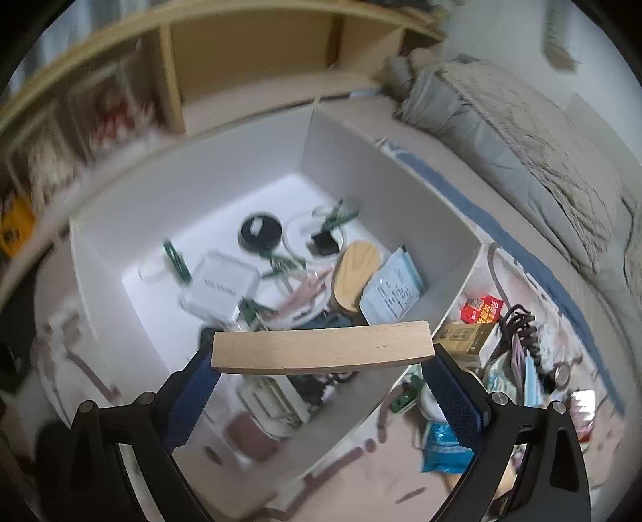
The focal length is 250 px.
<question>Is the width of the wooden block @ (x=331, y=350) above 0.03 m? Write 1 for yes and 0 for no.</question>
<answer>0</answer>
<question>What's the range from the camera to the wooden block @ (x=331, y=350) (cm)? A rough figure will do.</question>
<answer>It's roughly 10 cm from the lens.</answer>
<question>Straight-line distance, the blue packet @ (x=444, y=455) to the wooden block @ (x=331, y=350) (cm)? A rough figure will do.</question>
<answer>approx 20 cm</answer>
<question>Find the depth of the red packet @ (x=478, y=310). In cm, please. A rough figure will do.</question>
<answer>Depth: 28 cm.</answer>
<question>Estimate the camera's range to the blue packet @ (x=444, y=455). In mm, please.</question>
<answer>Maybe 174 mm.</answer>
